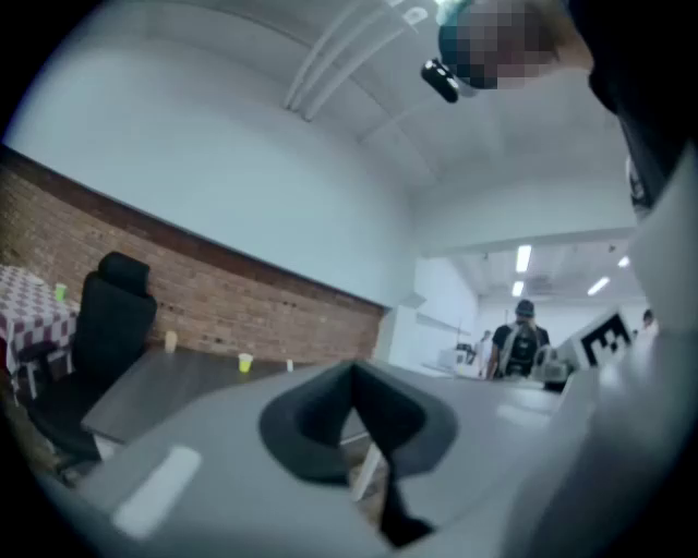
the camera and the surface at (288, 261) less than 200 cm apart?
Yes.
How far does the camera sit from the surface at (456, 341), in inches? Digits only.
147.2
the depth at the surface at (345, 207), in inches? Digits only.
53.8
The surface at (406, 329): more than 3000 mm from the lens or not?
No.
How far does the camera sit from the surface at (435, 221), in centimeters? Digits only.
177.6
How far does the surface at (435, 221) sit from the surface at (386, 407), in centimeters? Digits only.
210.4
